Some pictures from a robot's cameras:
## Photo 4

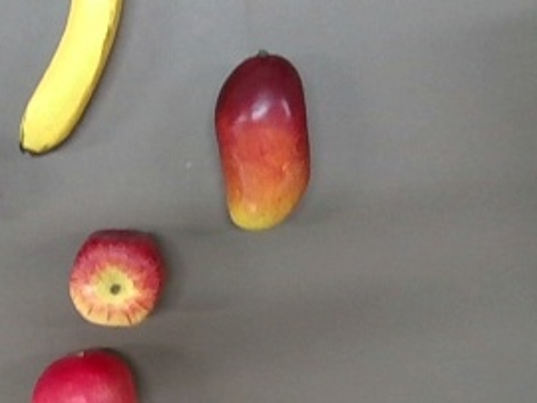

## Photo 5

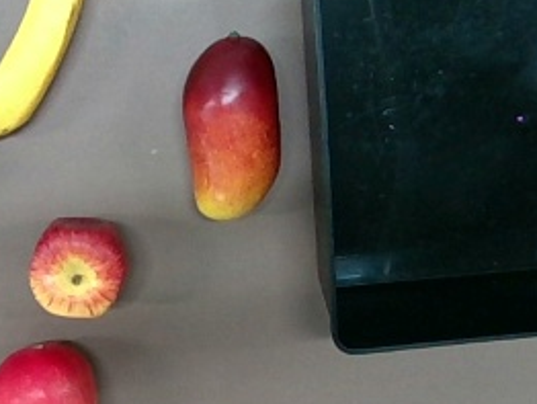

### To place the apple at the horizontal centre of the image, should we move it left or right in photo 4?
Right

